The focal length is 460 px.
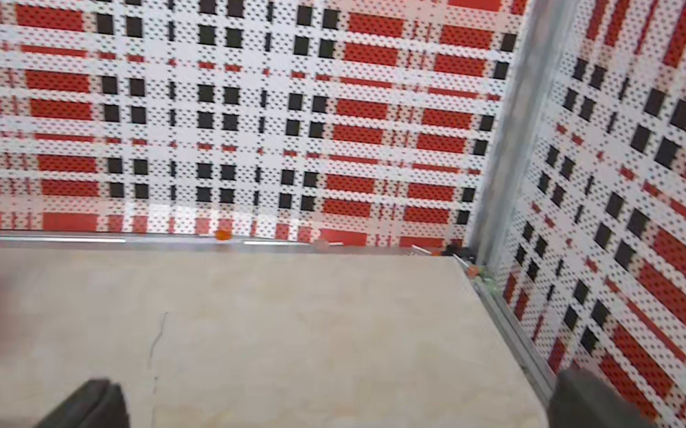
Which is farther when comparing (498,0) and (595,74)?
(498,0)

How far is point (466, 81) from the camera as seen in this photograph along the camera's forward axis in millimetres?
598

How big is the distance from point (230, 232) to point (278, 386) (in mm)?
259

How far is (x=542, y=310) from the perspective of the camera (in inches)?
23.69

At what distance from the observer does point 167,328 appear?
478 mm

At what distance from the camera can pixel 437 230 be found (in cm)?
68.8

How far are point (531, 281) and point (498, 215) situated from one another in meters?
0.095

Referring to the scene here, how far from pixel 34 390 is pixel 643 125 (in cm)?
59.6

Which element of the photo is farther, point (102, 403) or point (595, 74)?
point (595, 74)

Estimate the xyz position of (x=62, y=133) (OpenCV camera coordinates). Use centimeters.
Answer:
(-34.5, -9.4, 55.2)

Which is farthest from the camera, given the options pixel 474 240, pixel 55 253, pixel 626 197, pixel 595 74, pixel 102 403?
pixel 474 240

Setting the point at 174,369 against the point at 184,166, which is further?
the point at 184,166

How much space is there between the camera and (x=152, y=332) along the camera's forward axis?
1.551 feet

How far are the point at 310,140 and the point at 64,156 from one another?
0.310 m

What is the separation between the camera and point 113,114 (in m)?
0.551

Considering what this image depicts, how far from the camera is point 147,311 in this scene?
0.492 m

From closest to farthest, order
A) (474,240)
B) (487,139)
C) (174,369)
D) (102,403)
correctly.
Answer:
(102,403)
(174,369)
(487,139)
(474,240)

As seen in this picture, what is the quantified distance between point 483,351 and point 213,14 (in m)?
0.463

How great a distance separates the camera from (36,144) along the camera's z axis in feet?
1.813

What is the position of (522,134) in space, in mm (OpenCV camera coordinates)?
(240, -101, 613)

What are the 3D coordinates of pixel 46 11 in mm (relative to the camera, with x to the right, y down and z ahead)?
(-327, -209, 477)

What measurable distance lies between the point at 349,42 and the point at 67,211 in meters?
0.423

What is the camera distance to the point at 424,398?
46.0cm
